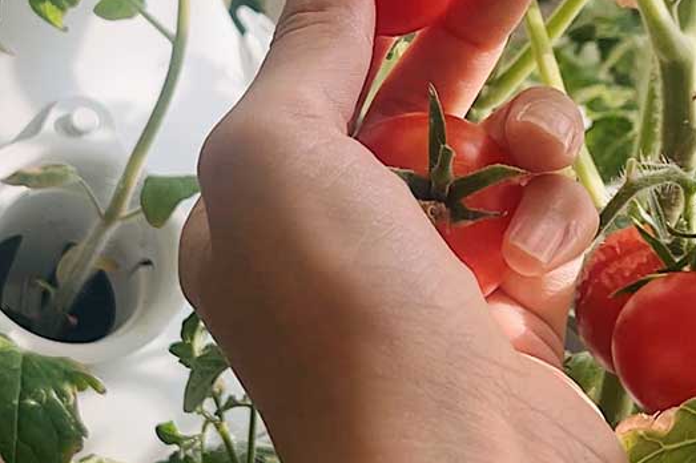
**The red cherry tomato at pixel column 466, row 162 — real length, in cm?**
4.0 cm

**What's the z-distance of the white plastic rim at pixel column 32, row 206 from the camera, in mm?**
532 mm

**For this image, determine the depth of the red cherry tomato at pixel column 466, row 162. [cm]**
49.1 cm

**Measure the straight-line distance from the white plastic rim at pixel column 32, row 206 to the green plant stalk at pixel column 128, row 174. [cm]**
3.3 cm

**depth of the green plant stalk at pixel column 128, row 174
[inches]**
20.1 in

